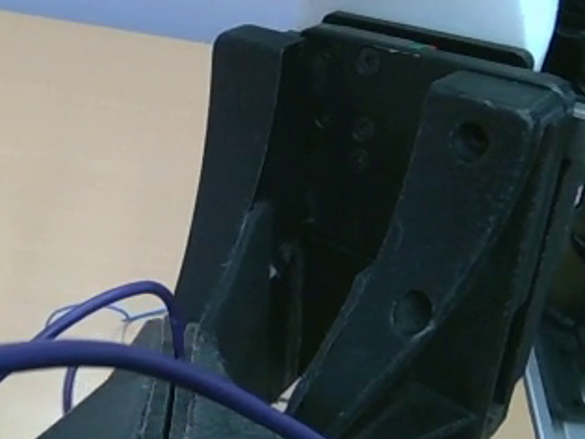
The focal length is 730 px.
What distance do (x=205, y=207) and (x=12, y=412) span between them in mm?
305

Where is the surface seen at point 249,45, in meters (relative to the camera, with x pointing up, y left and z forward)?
(0.038, 0.010, 0.162)

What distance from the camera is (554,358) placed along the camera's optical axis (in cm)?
52.0

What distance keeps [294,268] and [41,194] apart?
399 millimetres

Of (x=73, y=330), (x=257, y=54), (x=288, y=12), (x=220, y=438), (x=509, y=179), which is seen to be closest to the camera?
(x=220, y=438)

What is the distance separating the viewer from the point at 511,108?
132mm

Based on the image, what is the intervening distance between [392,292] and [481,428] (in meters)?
0.04

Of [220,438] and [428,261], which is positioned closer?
[220,438]

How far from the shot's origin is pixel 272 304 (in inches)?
7.04

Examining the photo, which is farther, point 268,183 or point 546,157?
point 268,183

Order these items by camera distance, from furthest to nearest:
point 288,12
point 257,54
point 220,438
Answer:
point 288,12 → point 257,54 → point 220,438

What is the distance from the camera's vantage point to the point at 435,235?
14.1 cm

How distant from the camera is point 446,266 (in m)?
0.14

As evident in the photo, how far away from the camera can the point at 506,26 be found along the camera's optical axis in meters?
0.15

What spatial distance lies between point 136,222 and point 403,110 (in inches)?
15.91

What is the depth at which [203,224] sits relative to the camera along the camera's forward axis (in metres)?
0.17

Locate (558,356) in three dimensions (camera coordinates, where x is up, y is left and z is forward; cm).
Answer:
(-9.5, -18.3, 52.2)

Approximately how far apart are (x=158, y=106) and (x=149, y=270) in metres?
0.18

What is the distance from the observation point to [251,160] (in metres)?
0.16

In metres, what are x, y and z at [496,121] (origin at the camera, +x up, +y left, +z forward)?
(0.017, -0.035, 0.132)

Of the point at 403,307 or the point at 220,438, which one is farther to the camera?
the point at 403,307

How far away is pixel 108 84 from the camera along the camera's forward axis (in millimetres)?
639

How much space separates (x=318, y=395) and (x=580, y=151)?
70 mm
